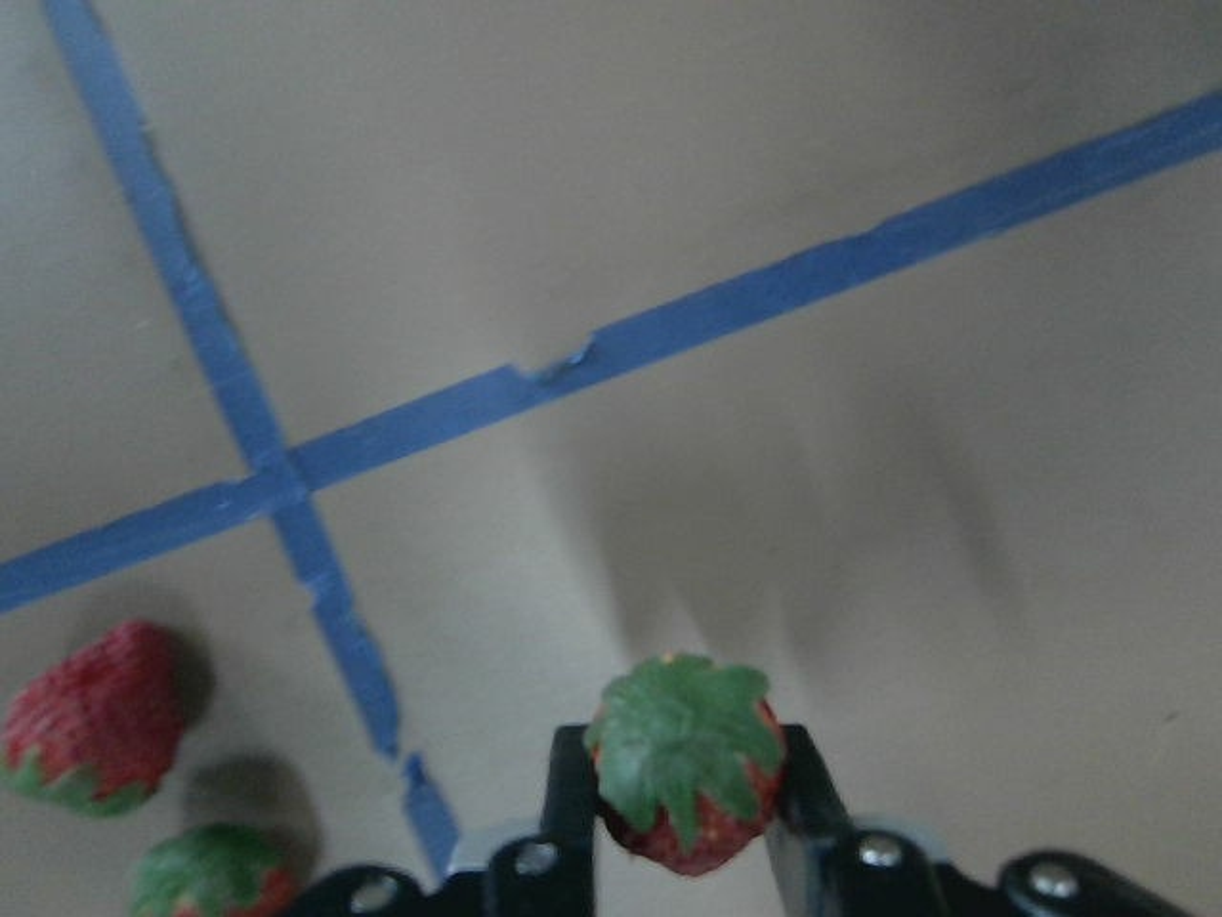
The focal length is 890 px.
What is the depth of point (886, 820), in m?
0.182
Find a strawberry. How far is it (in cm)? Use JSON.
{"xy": [684, 740], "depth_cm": 12.3}
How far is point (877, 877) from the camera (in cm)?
10.7
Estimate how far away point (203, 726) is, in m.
0.188
